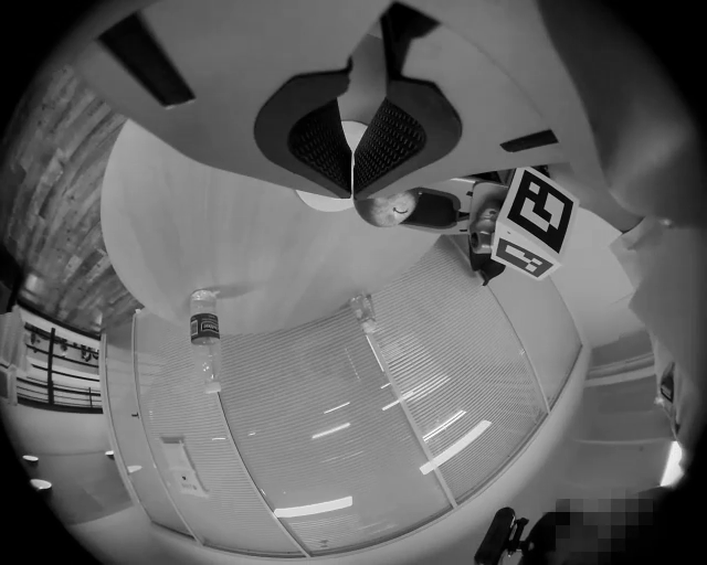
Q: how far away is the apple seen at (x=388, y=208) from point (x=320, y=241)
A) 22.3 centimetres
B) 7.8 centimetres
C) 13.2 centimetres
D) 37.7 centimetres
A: A
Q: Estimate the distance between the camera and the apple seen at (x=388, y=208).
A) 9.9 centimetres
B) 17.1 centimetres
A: B
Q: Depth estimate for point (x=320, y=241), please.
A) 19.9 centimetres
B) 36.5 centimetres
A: B
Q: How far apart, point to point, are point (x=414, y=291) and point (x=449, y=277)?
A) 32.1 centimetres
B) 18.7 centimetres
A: A
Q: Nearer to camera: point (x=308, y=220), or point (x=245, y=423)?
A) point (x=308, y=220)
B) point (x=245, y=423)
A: A
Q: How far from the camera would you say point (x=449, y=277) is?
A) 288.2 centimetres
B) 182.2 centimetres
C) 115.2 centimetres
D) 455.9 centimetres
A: C
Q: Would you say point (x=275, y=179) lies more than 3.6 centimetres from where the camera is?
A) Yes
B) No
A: A
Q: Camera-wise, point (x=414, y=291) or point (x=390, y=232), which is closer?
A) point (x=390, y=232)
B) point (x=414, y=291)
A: A
